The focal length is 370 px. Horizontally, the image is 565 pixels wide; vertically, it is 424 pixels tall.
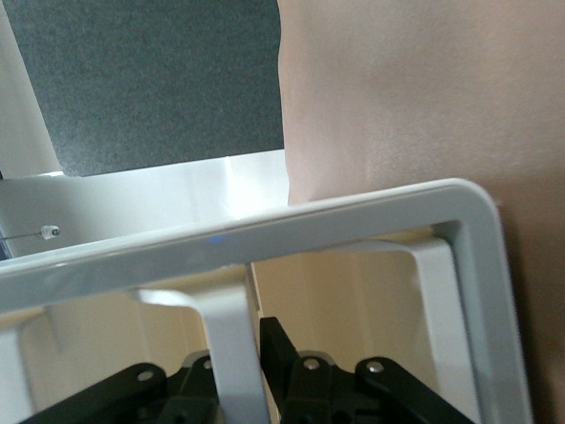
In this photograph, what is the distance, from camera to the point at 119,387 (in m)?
0.104

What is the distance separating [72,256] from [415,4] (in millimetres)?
165

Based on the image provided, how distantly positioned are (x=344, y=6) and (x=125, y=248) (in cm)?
21.8

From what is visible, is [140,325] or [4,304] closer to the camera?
[4,304]

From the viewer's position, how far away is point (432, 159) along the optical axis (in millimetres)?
164

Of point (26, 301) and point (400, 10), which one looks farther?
point (400, 10)

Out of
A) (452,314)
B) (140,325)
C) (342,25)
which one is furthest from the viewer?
(342,25)

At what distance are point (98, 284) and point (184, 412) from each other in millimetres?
41

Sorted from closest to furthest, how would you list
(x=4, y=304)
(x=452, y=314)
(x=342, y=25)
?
(x=4, y=304), (x=452, y=314), (x=342, y=25)

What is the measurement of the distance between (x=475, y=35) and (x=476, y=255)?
0.075 metres

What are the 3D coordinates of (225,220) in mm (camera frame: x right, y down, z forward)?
(-17, 3, 111)

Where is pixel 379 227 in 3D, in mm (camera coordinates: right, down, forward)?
(29, 5, 112)

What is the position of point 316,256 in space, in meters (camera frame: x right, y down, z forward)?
(0.022, 0.028, 0.233)

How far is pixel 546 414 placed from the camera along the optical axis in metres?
0.120

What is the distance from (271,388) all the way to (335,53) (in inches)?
9.45

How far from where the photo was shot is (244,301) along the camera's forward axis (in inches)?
4.14

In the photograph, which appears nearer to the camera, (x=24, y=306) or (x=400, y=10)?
(x=24, y=306)

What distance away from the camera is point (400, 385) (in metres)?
0.107

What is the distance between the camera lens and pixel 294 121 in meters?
0.466

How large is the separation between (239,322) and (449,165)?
10.6cm

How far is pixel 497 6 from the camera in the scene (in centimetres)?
11.4

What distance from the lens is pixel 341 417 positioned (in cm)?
10.8

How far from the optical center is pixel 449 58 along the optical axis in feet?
0.464
